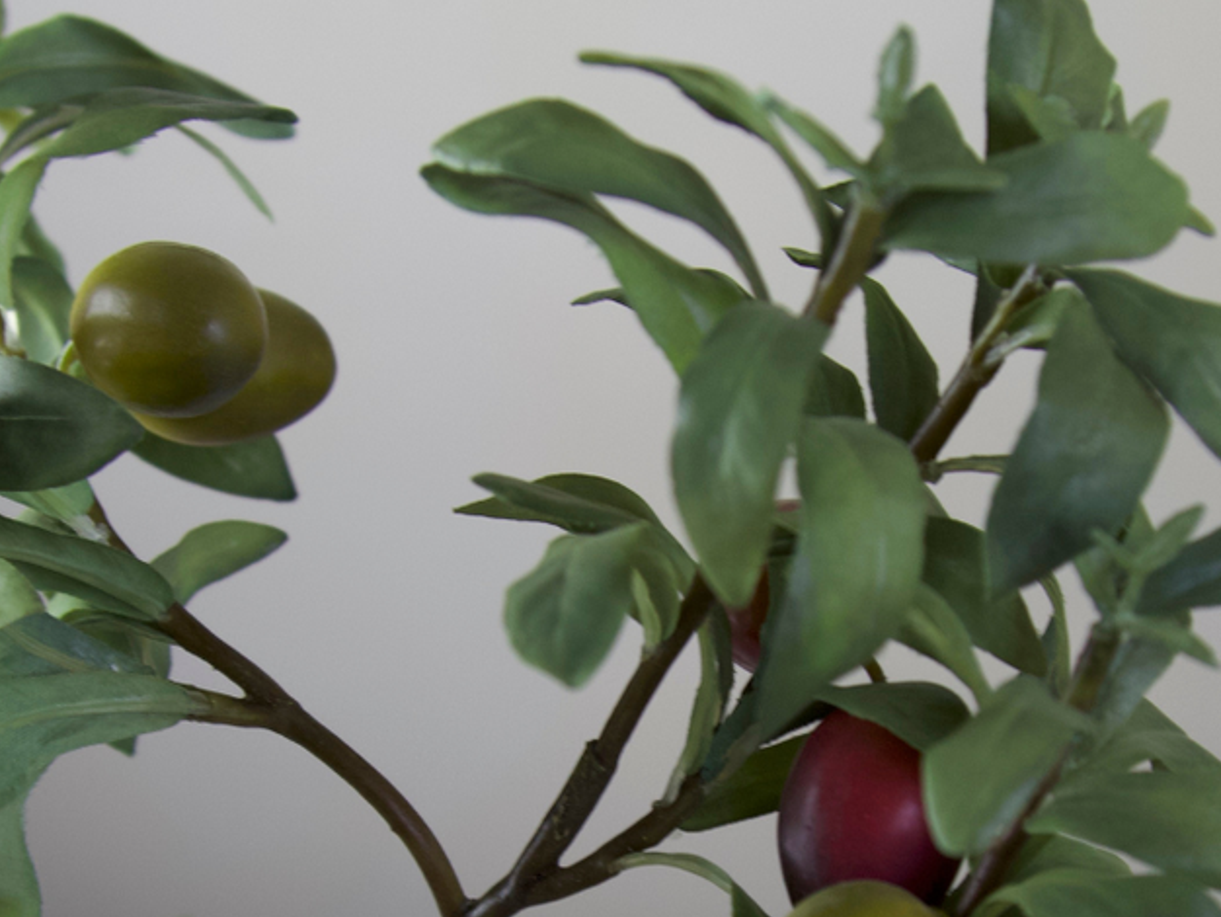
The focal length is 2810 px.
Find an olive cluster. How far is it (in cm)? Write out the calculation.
Location: (197, 346)
Edge pixels: (77, 297), (324, 393)
Apparent span = √((324 - 77)² + (393 - 297)²) = 265 px
Actual span ≈ 2.7 cm
Distance = focal length · actual span / apparent span = 2810 · 2.7 / 265 = 28.6 cm
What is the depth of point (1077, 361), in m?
0.232
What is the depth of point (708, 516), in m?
0.219
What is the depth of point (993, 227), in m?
0.226
